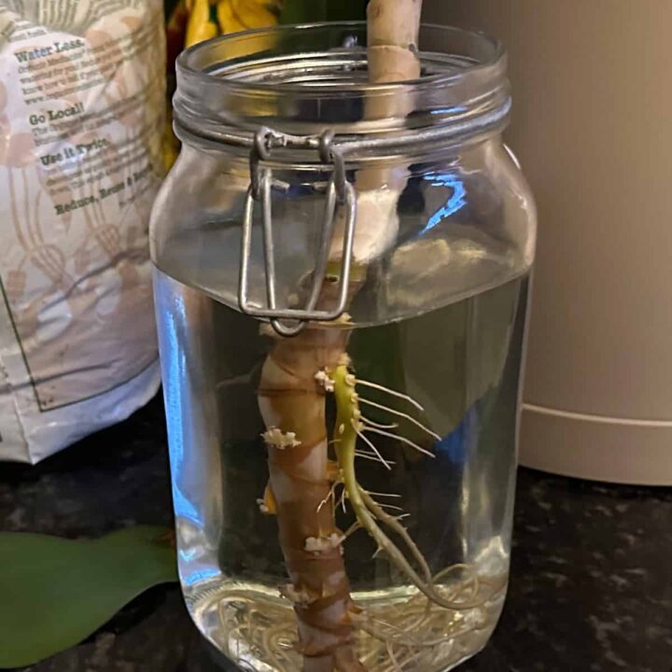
Prompt: Do you think the metal clasp at pixel [331, 206] or the white root at pixel [401, 415] is closer to the camera? Return JSON.
Response: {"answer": "metal clasp"}

Prompt: What is the longest dimension of the white root at pixel [401, 415], in millimetres? Roughly is fine. Return JSON.
Response: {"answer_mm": 30}

Prompt: How far is the brown stem at pixel [305, 397] from where the picture was taken, in millimetres? Roughly is fine. Return JSON.
Response: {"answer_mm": 456}

Prompt: Planning a pinch grasp: is the metal clasp at pixel [331, 206] narrower than the 10 millimetres finger gap? Return JSON.
Response: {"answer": false}

Prompt: How broad is the brown stem at pixel [305, 397], in millimetres? Roughly is fine. Return JSON.
Response: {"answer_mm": 20}

Prompt: What's the distance from my viewpoint to the jar neck at pixel [342, 90], in millimetres? Roughly is fine. Return JSON.
Response: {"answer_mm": 439}

Prompt: Check the length of the jar neck at pixel [342, 90]. Answer in millimetres. Roughly is fine. Return JSON.
Response: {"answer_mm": 97}

